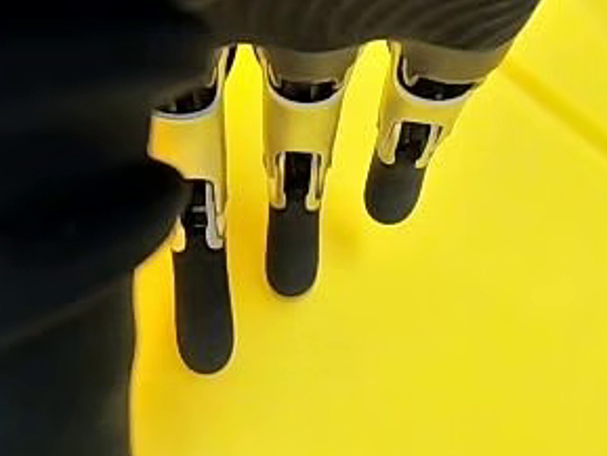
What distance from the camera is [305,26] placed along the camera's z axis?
0.271ft

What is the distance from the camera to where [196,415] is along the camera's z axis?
0.489ft

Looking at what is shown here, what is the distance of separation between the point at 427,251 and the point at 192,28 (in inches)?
5.94

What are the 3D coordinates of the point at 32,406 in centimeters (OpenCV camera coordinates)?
(-2.3, 1.5, 5.2)

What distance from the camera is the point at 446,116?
0.418 ft

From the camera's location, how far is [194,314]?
13.8 centimetres

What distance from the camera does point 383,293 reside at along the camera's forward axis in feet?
0.62

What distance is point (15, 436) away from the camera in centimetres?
5.2

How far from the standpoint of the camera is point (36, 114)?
0.155 ft

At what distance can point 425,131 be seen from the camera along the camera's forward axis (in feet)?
0.43

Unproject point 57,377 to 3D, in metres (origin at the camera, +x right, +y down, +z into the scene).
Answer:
(-0.022, 0.013, 0.053)

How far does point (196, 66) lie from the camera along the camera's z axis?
0.06 metres

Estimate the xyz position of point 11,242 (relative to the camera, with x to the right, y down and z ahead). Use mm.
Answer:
(-23, 1, 47)
